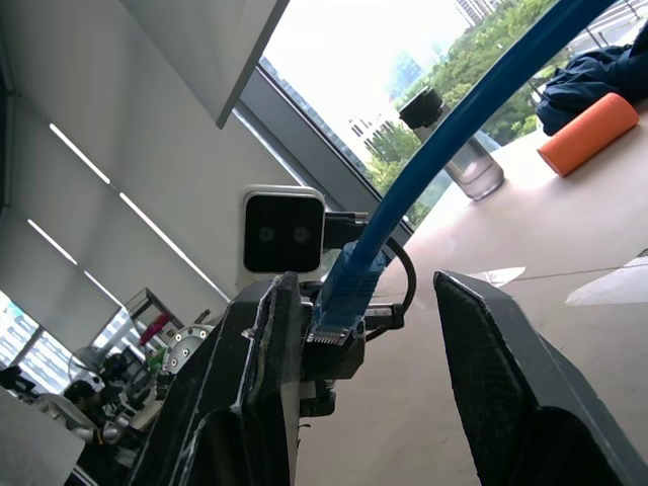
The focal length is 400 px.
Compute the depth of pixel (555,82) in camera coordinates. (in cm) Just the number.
56
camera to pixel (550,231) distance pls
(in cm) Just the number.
44
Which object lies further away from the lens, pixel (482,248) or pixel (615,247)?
pixel (482,248)
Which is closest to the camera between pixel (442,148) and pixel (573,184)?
pixel (442,148)
